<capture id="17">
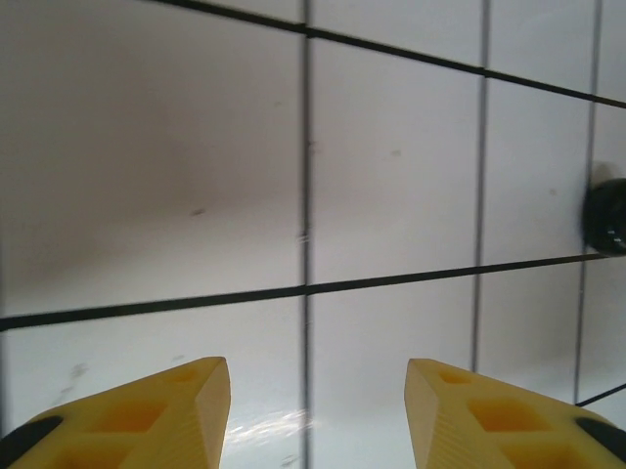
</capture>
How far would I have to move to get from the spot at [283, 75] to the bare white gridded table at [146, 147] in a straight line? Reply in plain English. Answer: Measured point to point, the spot at [283, 75] and the bare white gridded table at [146, 147] are 0.056 m apart.
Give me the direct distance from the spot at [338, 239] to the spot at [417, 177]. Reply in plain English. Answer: Straight-line distance, the spot at [338, 239] to the spot at [417, 177]: 0.050 m.
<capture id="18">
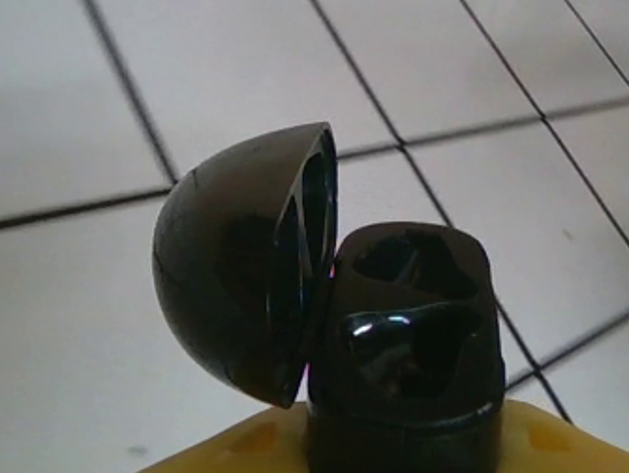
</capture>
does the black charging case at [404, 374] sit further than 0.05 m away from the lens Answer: Yes.
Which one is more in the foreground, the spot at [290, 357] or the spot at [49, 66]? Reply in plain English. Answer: Between the spot at [290, 357] and the spot at [49, 66], the lens is nearest to the spot at [290, 357].
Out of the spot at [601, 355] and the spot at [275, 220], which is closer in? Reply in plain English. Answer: Comparing the spot at [601, 355] with the spot at [275, 220], the nearer to the camera is the spot at [275, 220].
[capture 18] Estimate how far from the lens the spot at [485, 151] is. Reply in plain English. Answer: In camera coordinates, the spot at [485, 151] has a depth of 0.318 m.
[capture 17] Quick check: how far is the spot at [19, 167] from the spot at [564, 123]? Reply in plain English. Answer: The actual distance between the spot at [19, 167] and the spot at [564, 123] is close to 0.265 m.
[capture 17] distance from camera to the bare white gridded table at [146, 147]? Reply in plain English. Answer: The bare white gridded table at [146, 147] has a depth from the camera of 0.124 m.
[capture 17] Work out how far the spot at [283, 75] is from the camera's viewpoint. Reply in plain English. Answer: The camera is separated from the spot at [283, 75] by 0.144 m.
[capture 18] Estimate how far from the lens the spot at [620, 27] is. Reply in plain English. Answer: The spot at [620, 27] lies at roughly 0.451 m from the camera.
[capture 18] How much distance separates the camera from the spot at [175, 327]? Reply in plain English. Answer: Seen from the camera, the spot at [175, 327] lies at a depth of 0.078 m.
